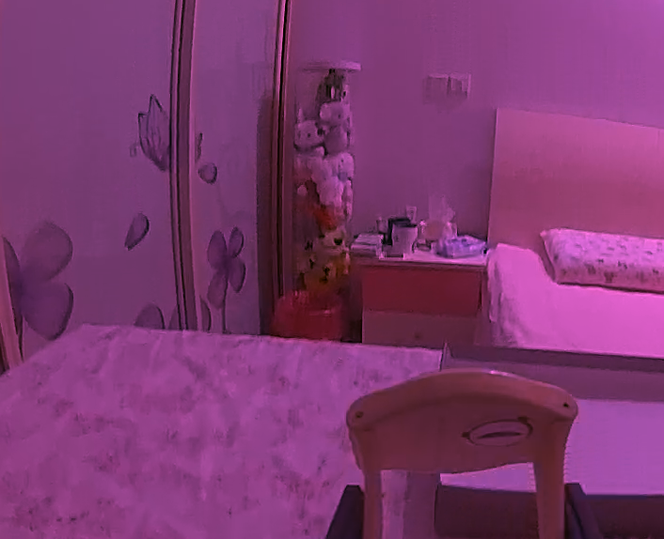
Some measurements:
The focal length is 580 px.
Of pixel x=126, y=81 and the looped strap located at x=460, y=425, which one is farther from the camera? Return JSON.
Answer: {"estimate": "pixel x=126, y=81"}
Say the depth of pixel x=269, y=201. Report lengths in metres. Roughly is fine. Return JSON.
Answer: {"estimate_m": 2.4}
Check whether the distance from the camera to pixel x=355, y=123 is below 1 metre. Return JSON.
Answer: {"estimate": false}
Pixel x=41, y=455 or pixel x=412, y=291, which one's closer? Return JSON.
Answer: {"estimate": "pixel x=41, y=455"}
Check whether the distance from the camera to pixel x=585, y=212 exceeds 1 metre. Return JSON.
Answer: {"estimate": true}
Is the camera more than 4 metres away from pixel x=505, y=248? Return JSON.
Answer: {"estimate": false}
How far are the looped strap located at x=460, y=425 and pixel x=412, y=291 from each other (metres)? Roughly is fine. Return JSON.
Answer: {"estimate_m": 2.0}
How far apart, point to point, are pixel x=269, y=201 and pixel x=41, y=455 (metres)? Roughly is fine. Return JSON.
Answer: {"estimate_m": 2.0}
